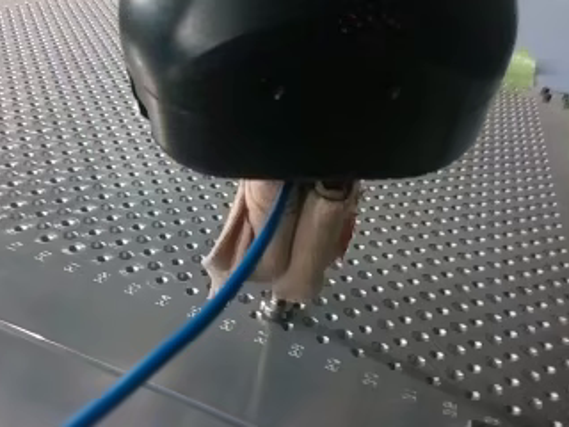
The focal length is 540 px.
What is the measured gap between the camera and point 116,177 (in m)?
0.408

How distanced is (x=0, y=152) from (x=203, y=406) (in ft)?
0.918

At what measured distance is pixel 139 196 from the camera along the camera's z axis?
1.268 feet

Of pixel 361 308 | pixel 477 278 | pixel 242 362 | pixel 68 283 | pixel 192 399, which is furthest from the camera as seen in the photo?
pixel 477 278

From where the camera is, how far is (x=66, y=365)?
0.251 metres

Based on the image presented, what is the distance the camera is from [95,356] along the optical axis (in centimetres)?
25.8

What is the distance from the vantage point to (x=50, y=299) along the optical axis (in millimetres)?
285

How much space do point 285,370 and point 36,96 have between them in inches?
15.05

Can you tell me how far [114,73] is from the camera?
1.935 feet

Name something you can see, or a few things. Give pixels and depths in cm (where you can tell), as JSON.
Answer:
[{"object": "perforated table", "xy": [52, 177], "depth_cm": 39.1}, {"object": "blue cable", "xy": [230, 285]}]

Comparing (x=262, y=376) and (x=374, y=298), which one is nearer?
(x=262, y=376)

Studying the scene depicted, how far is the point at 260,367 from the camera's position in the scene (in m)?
0.270

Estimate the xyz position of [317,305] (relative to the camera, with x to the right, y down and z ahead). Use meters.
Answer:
(0.019, 0.054, 0.318)

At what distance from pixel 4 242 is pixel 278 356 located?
0.180 meters

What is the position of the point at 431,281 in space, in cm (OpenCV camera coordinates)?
(9.6, 4.5, 35.9)

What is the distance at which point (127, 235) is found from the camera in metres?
0.345

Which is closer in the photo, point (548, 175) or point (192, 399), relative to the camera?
point (192, 399)

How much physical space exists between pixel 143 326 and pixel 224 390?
5.9 cm
